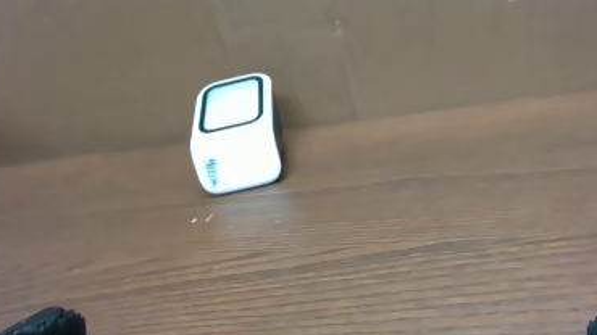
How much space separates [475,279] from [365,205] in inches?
5.47

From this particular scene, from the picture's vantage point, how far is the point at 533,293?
0.323 meters

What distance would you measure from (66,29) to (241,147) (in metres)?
0.349

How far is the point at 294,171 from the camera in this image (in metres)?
0.563

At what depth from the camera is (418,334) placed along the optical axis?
1.061 ft

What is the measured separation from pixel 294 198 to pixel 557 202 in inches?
9.28

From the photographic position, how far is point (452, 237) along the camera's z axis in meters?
0.394

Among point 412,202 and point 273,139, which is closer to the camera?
point 412,202

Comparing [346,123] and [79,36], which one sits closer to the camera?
[346,123]

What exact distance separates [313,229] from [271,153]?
10.9cm

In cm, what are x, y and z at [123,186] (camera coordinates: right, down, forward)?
(-21.2, 2.2, 65.5)

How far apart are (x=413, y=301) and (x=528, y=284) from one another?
75mm

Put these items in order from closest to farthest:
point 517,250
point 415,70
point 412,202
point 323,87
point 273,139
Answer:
point 517,250 < point 412,202 < point 273,139 < point 415,70 < point 323,87

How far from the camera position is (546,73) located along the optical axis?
0.547m

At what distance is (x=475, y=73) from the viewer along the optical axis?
571 mm

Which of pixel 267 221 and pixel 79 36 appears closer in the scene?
pixel 267 221

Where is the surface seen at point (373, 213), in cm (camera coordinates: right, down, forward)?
(6.6, 4.0, 45.3)

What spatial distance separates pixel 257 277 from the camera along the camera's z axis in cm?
41.9

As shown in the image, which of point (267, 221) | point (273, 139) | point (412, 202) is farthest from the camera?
point (273, 139)

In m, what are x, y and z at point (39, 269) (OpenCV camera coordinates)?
(-0.251, 0.099, 0.530)

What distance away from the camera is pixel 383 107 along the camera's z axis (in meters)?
0.625

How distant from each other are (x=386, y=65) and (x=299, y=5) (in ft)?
0.397

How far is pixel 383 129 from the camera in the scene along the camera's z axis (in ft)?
1.946
